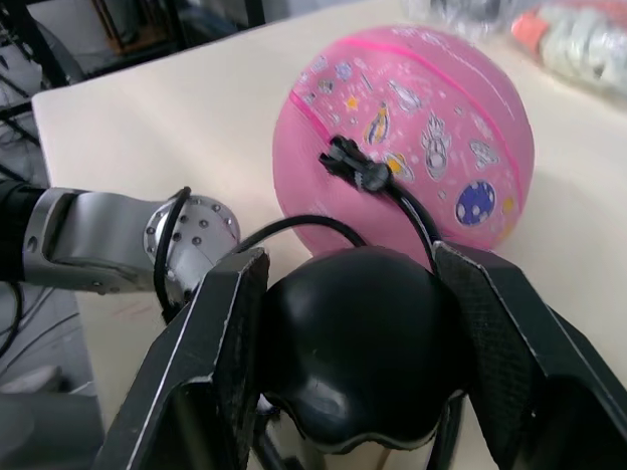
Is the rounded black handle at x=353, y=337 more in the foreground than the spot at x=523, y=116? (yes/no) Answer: yes
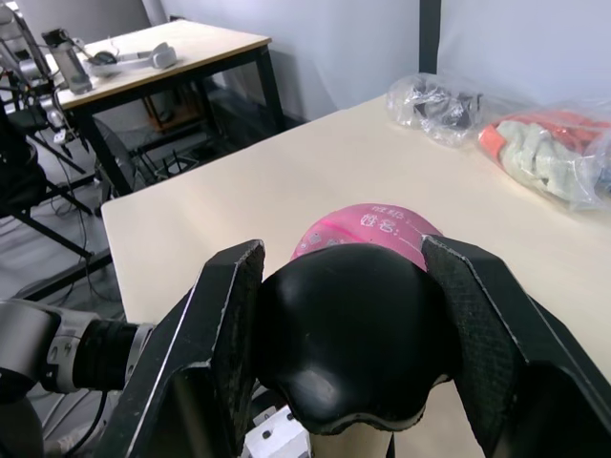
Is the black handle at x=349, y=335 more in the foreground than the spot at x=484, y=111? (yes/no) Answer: yes
